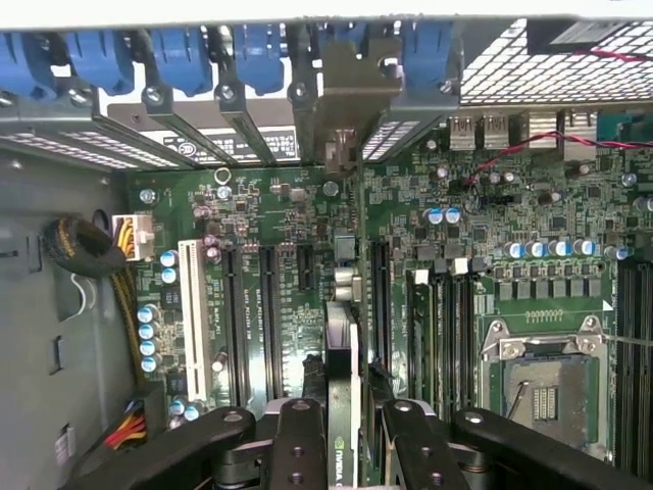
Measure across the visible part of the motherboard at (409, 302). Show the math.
True span ≈ 27.7 cm
Endpoints: (138, 300), (622, 305)
Apparent span = √((622 - 138)² + (305 - 300)²) = 484 px
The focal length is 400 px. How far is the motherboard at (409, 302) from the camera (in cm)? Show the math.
Distance = focal length · true span / apparent span = 400 · 27.7 / 484 = 22.9 cm
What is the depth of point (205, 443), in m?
0.087
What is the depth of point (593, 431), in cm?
23.5
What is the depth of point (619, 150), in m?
0.226
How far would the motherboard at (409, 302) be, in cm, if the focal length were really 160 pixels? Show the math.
Distance = focal length · true span / apparent span = 160 · 27.7 / 484 = 9.2 cm
